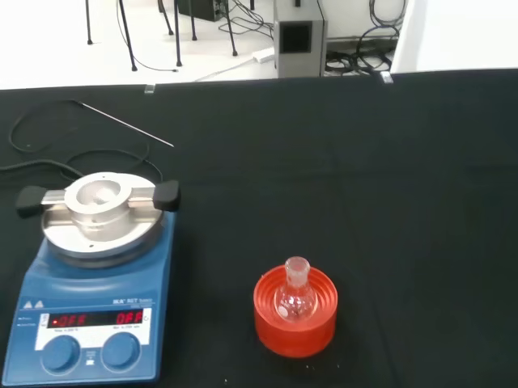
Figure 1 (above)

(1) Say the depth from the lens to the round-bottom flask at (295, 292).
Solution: 537 millimetres.
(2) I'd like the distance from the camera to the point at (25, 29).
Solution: 2989 millimetres.
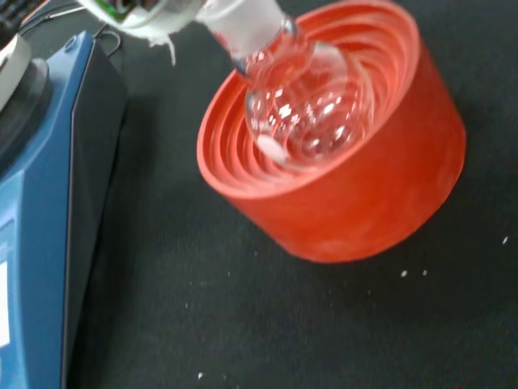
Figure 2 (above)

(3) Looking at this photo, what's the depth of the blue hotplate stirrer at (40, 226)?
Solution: 249 millimetres.
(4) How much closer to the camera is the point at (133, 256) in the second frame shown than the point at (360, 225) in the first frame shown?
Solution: 440 millimetres.
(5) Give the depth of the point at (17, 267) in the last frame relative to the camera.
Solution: 230 millimetres.
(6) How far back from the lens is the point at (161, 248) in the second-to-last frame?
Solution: 599 millimetres.
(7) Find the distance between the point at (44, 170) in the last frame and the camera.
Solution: 268 millimetres.
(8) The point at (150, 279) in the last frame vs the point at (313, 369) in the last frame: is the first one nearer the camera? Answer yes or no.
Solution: No.
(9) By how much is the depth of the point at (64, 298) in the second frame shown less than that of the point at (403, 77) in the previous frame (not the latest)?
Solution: 810 millimetres.
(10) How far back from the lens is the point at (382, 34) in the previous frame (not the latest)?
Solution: 2722 millimetres.
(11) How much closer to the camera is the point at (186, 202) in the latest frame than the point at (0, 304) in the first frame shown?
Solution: 340 millimetres.
